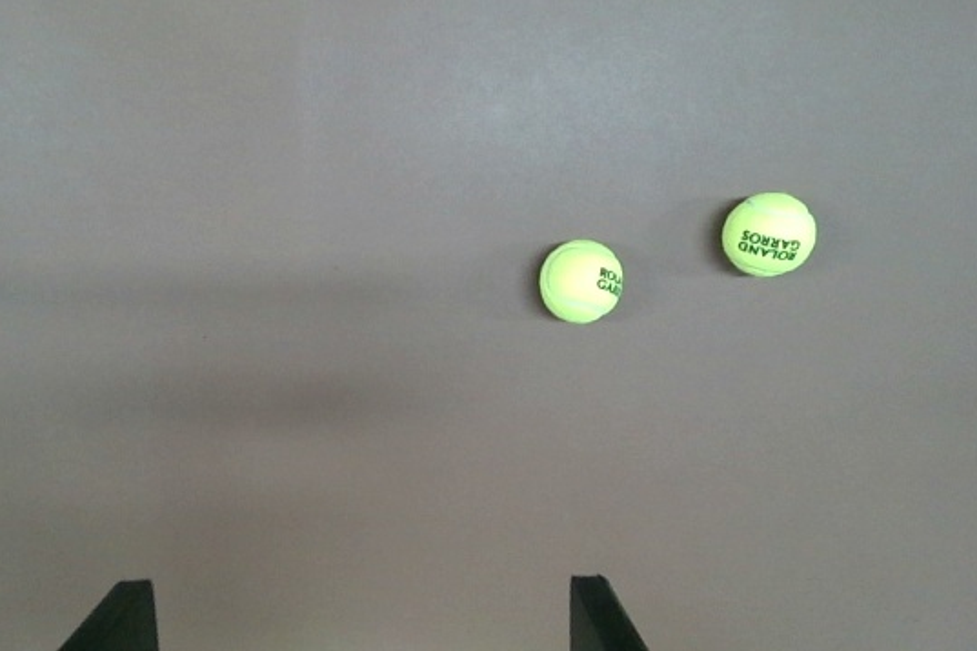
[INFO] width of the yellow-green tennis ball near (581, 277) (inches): 2.5
